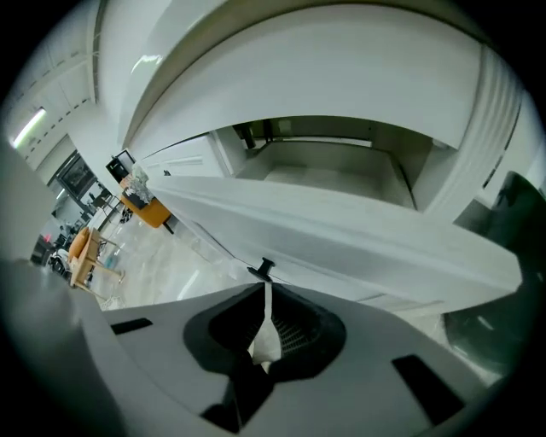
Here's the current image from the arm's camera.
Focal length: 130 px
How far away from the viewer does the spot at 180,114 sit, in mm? Around 124 mm
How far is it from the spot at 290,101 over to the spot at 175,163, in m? Around 0.307 m
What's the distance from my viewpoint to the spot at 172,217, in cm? Around 114.2 cm
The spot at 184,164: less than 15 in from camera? Yes
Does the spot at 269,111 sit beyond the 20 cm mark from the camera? No
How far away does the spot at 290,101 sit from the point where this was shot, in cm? Around 7.8 cm
